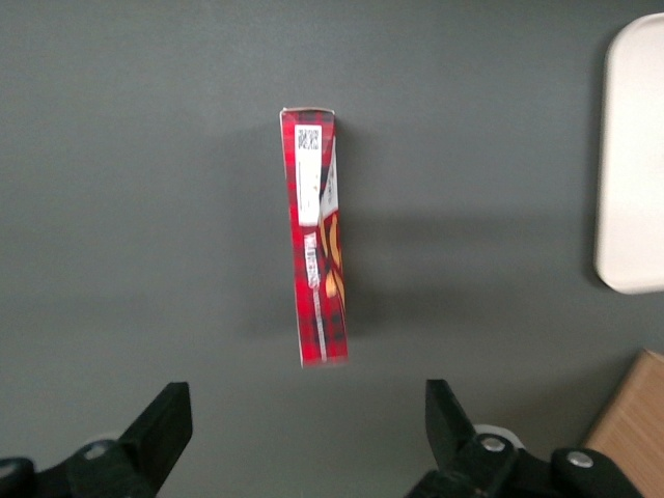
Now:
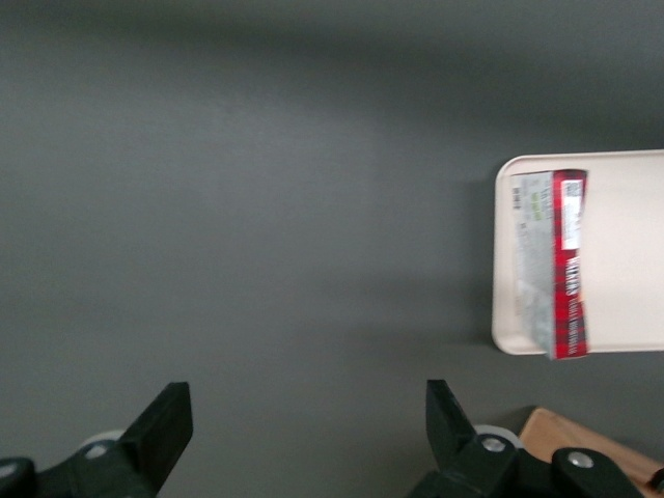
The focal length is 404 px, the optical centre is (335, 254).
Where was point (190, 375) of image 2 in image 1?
[215, 354]
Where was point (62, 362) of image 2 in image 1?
[53, 354]
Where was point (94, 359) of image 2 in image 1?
[93, 347]
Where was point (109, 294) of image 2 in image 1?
[96, 264]
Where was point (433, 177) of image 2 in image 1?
[519, 63]
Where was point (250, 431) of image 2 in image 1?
[297, 413]
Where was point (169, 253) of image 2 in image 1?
[167, 203]
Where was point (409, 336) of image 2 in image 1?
[489, 282]
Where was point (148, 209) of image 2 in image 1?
[130, 145]
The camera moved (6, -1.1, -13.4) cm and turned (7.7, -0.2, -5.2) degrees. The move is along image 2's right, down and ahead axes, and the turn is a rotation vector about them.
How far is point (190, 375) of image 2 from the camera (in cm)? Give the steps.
Same point in image 1: (215, 354)
Lens distortion: small
With the camera's turn undone = (215, 354) rotated by (-7.7, 0.2, 5.2) degrees = (200, 402)
Disparity in y = 402 - 375 = 27 px
Pixels from centre = 402 - 254 = 148 px
Depth = (focal length · move down - pixels from centre · move ahead) / disparity = (404 · (-1.1) - 148 · (-13.4)) / 27 = (-444.4 - (-1983.2)) / 27 = 1538.8 / 27 = 57.0 cm
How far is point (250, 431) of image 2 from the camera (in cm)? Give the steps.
Same point in image 1: (297, 413)
Lens distortion: small
With the camera's turn undone = (297, 413) rotated by (-7.7, 0.2, 5.2) degrees = (278, 475)
Disparity in y = 475 - 431 = 44 px
Pixels from centre = 475 - 254 = 221 px
Depth = (focal length · move down - pixels from centre · move ahead) / disparity = (404 · (-1.1) - 221 · (-13.4)) / 44 = (-444.4 - (-2961.4)) / 44 = 2517 / 44 = 57.2 cm
